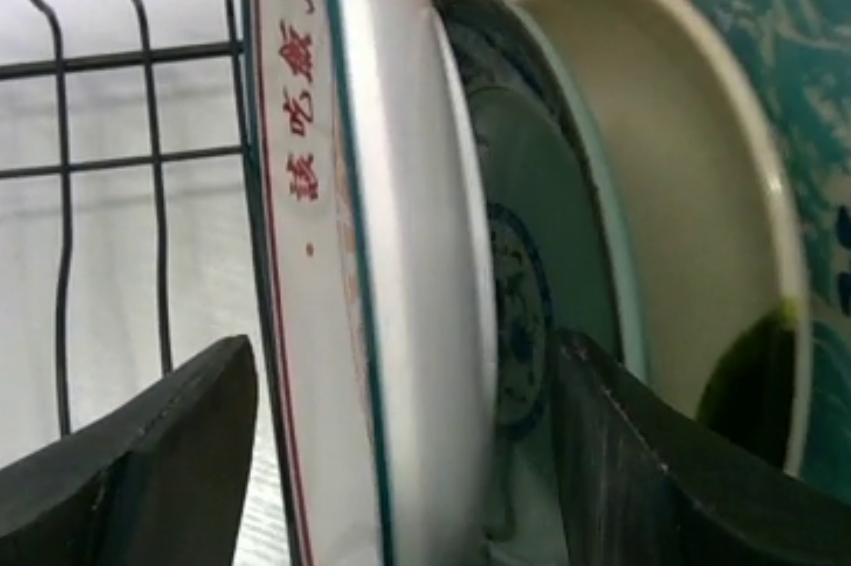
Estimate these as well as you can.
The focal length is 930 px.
In the photo, does the cream plate near column 676, row 197 need to be moved right or left to come in line with the stationary gripper? left
If someone dragged the white sunburst plate near column 372, row 209 to the cream plate near column 676, row 197, would that drag bring the object closer to the camera or farther from it? farther
Would a person carrying the cream plate near column 676, row 197 over to the white sunburst plate near column 372, row 209 have to move it toward the right or the left side of the photo? left
